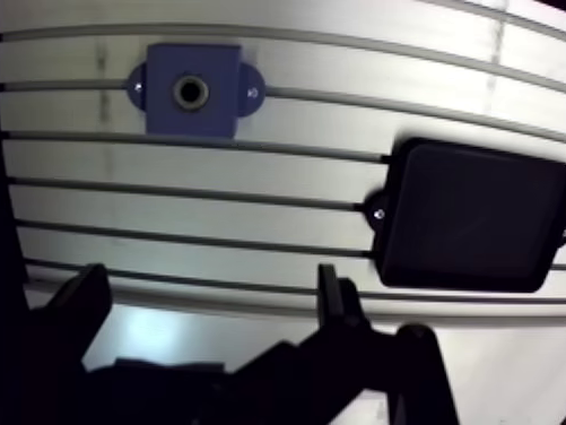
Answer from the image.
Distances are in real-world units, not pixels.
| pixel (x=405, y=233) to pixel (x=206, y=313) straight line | 22 cm |
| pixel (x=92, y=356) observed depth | 48 cm |
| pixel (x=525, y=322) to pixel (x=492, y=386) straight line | 11 cm |
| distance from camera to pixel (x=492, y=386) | 50 cm |
